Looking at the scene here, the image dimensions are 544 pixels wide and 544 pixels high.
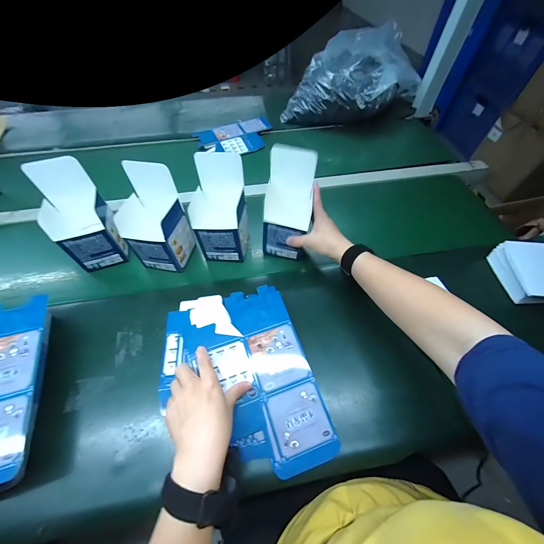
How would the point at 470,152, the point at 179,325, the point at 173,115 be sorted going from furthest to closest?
the point at 470,152 → the point at 173,115 → the point at 179,325

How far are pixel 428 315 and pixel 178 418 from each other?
31.4 centimetres

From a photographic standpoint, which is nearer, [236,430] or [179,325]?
[236,430]

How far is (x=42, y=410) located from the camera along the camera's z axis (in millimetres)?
353

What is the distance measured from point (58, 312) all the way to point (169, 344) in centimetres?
22.3

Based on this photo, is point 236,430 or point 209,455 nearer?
point 209,455

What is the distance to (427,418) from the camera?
1.111 ft

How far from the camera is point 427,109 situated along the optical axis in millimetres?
759

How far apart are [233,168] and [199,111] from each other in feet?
1.925

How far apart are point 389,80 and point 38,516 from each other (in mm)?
1069

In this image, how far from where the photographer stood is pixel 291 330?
1.282ft

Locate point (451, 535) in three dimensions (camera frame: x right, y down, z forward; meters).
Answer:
(0.129, 0.189, 0.175)

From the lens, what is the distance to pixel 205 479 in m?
0.241

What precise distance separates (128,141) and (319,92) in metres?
0.590

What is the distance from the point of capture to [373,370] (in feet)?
1.266

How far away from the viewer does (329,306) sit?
1.419 ft

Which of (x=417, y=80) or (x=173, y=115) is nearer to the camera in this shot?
(x=417, y=80)

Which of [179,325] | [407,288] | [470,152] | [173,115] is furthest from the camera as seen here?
[470,152]

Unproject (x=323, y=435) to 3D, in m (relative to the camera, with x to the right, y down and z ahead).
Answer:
(0.069, 0.219, 0.328)

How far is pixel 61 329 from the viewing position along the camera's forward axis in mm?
420

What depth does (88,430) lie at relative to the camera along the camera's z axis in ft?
1.130

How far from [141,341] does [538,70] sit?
6.851ft

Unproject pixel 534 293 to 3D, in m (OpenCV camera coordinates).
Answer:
(0.441, 0.035, 0.410)
